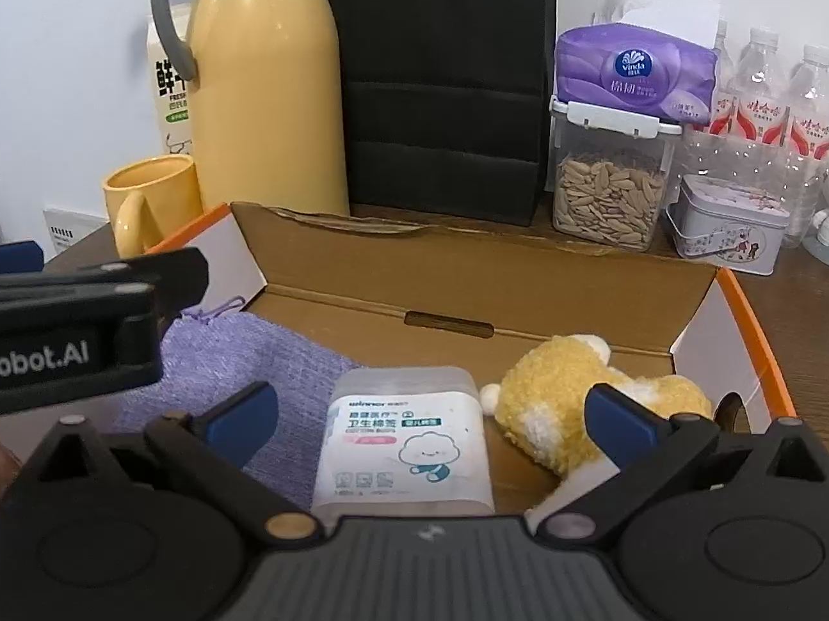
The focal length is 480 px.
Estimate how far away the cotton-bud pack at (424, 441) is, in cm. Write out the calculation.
Physical size ≈ 6.2 cm
Endpoints: (320, 448), (485, 437)
Apparent size = sqrt((485 - 320)^2 + (448 - 437)^2) = 165 px
Distance = focal length * physical size / apparent size = 480 * 6.2 / 165 = 18.0 cm
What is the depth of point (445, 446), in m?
0.163
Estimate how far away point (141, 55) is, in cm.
63.6
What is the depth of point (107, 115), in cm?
72.6
